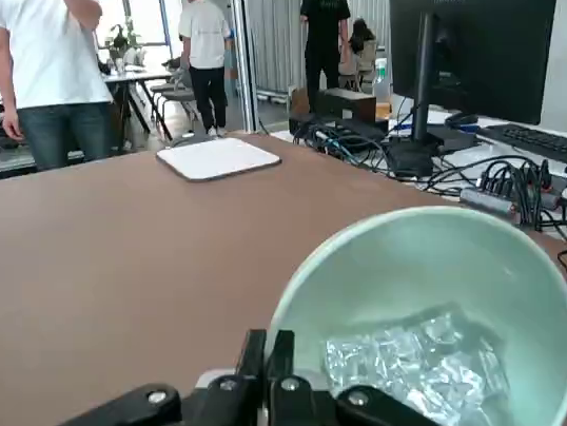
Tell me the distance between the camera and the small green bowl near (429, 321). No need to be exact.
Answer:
7 inches
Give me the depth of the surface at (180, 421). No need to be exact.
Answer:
4 inches
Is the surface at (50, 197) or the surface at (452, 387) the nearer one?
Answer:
the surface at (452, 387)
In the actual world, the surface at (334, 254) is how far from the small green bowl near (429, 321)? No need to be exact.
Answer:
2 inches
